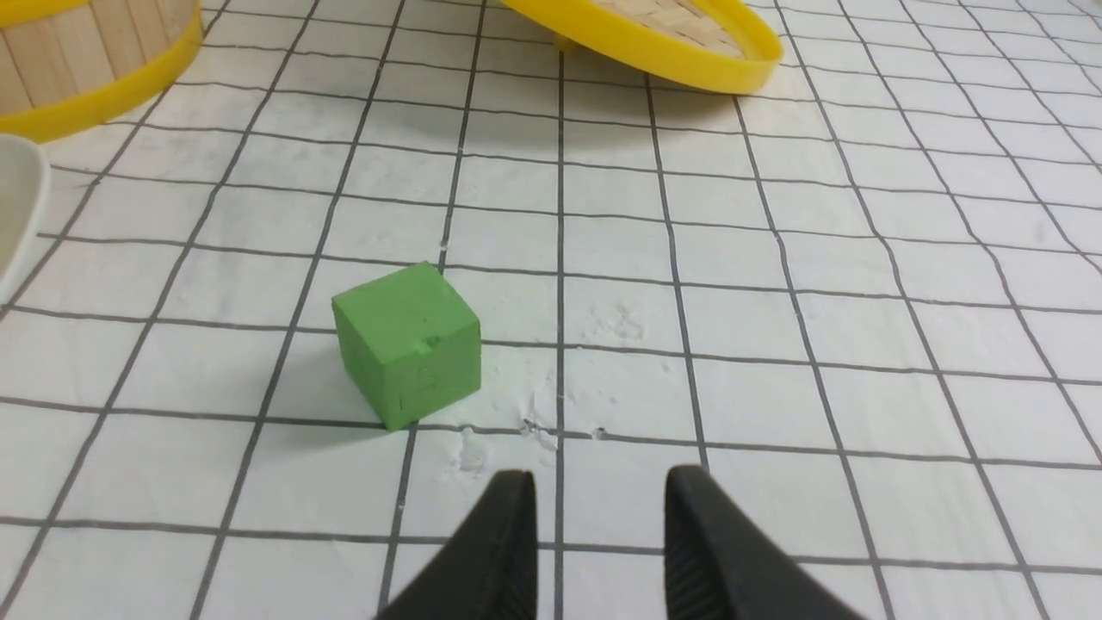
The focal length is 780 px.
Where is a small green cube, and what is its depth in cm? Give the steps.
Pixel: (406, 344)
Endpoints: (379, 278), (443, 407)
Size in the image = √((443 - 379)² + (407 - 278)²) = 144 px
Physical size ≈ 4.7 cm
Distance from the camera = focal length × physical size / size in the image = 780 × 4.7 / 144 = 25.5 cm
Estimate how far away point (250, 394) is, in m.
0.26
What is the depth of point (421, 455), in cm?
24.7
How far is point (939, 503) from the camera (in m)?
0.25
